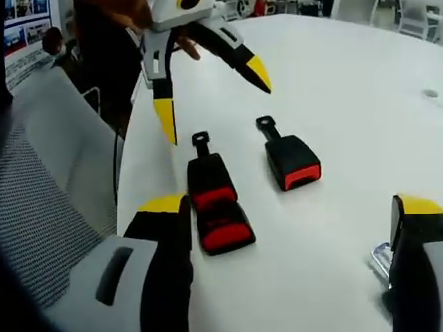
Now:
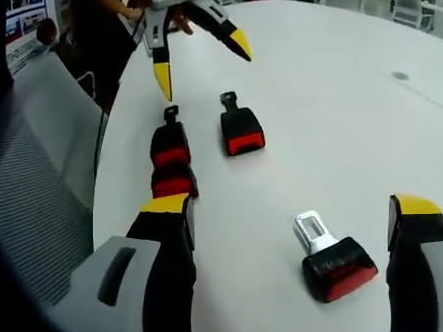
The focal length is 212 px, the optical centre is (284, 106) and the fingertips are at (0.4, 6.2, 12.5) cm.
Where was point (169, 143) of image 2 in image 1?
[210, 181]
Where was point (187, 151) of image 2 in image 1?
[232, 188]
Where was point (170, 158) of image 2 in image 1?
[215, 198]
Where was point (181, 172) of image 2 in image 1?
[231, 213]
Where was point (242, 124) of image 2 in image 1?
[293, 155]
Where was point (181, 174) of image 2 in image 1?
[231, 215]
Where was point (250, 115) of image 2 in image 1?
[300, 144]
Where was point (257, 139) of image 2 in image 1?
[314, 172]
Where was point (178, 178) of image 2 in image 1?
[230, 220]
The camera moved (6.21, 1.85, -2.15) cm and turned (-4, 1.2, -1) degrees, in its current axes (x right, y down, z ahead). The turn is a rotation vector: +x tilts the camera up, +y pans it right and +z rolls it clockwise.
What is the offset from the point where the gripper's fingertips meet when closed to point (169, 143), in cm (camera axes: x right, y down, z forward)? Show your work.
Match in image 1: (210, 181)
Lens distortion: too large to triangulate
Depth by eye ~ 24.5 cm
Right of the camera ~ -15.1 cm
Down from the camera ~ 4.9 cm
From the fingertips = (right, down, depth) - fingertips = (-15.1, 4.9, 24.5) - (0.4, 6.2, 12.5) = (-15.5, -1.3, 12.0) cm
If I closed now, would that point be between the fingertips? no
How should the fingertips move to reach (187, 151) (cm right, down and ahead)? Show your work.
Match in image 1: (232, 188)
Lens distortion: too large to triangulate
Depth by eye ~ 24.9 cm
Right of the camera ~ -12.5 cm
Down from the camera ~ 5.9 cm
From the fingertips = (right, down, depth) - fingertips = (-12.5, 5.9, 24.9) - (0.4, 6.2, 12.5) = (-12.9, -0.3, 12.4) cm
If I closed now, would that point be between the fingertips? no
